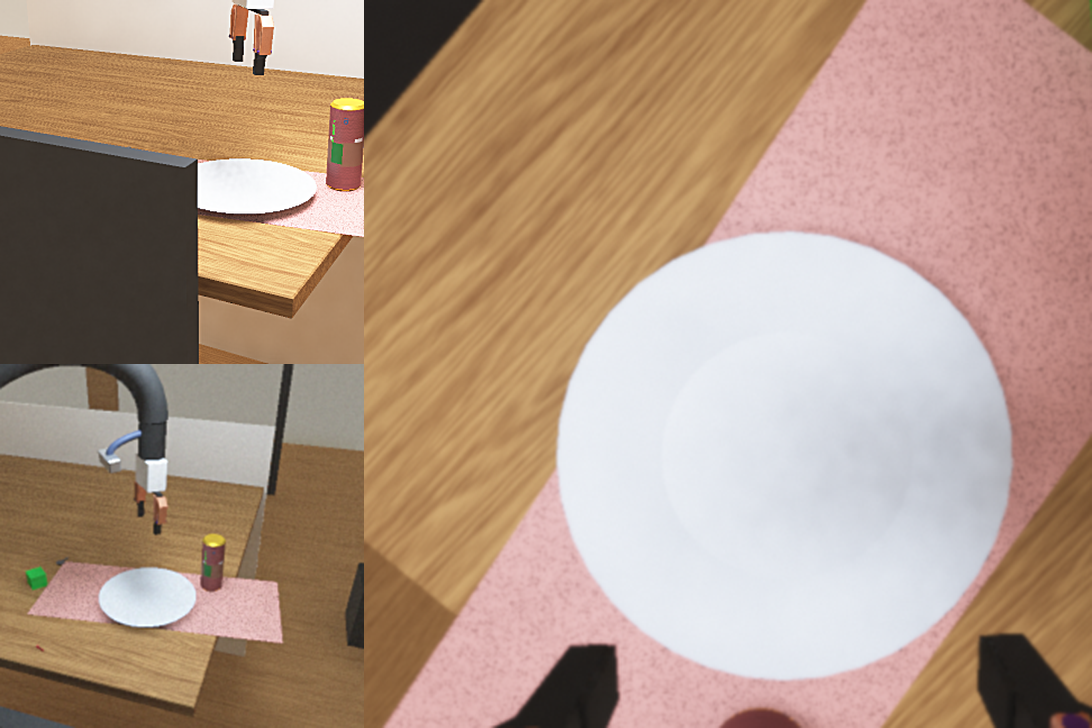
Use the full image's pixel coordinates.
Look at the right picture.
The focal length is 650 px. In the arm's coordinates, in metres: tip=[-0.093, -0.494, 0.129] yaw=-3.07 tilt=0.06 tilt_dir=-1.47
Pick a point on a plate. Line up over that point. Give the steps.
Plate: at (784, 457)
Where the gripper would land: (798, 472)
Gap right in the image ≈ -0.007 m
Gap up in the image ≈ 0.009 m
Image right, in the arm's axes = (cos(yaw), sin(yaw)) = (cos(-3.07), sin(-3.07)) = (-0.997, -0.072)
Image up, in the arm's axes = (-sin(yaw), cos(yaw)) = (0.072, -0.997)
Move = gap right × image right + gap up × image up = -0.007 × (-0.997, -0.072) + 0.009 × (0.072, -0.997) = (0.008, -0.008) m
Target = tip + move = (-0.093, -0.494) + (0.008, -0.008) = (-0.085, -0.502) m
Length of the move = √(0.008² + (-0.008)²) = 0.011 m
Lined up before the move (within 0.02 m)? 0.011 < 0.02, so yes
